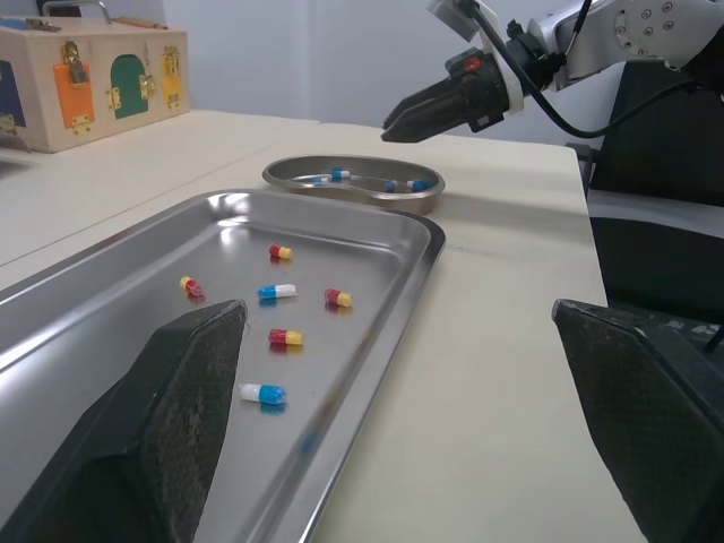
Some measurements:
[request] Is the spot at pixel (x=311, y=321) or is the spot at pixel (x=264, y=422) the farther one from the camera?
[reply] spot at pixel (x=311, y=321)
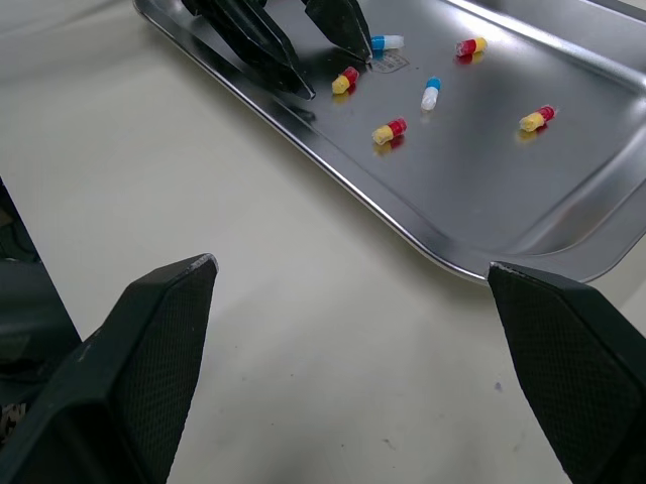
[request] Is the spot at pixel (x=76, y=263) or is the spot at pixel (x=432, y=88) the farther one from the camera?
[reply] spot at pixel (x=432, y=88)
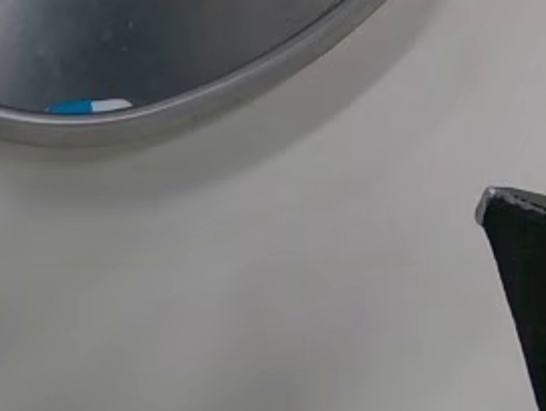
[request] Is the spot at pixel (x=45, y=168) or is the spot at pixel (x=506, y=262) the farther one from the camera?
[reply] spot at pixel (x=45, y=168)
